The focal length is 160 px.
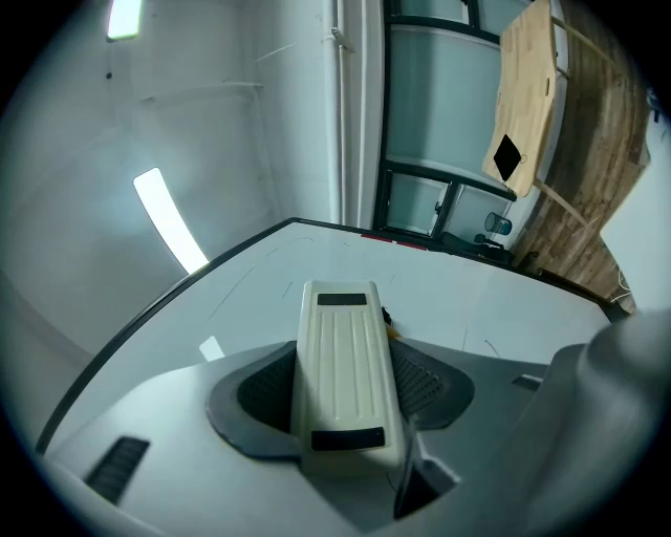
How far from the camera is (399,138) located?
1.410 meters

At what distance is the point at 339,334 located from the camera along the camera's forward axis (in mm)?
80

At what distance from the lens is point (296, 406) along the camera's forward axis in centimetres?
5.8

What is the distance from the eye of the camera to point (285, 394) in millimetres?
65

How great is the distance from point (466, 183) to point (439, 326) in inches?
85.68

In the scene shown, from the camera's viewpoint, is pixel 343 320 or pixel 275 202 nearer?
pixel 343 320

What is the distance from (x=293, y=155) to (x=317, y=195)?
538mm

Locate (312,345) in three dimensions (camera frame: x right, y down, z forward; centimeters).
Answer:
(-1.2, 4.0, 7.6)

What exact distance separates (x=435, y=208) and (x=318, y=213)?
1544mm

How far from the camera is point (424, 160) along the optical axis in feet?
4.826

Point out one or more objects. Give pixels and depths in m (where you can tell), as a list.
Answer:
- board (492, 315)
- eraser (341, 363): 0.070 m

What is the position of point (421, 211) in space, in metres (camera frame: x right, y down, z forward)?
(1.145, -0.757, 1.909)

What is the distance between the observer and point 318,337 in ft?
0.257

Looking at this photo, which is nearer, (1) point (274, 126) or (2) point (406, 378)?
(2) point (406, 378)

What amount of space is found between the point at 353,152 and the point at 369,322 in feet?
5.612

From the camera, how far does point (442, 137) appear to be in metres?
1.214

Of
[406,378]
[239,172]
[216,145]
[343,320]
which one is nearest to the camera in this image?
[406,378]

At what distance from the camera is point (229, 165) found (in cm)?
137.5
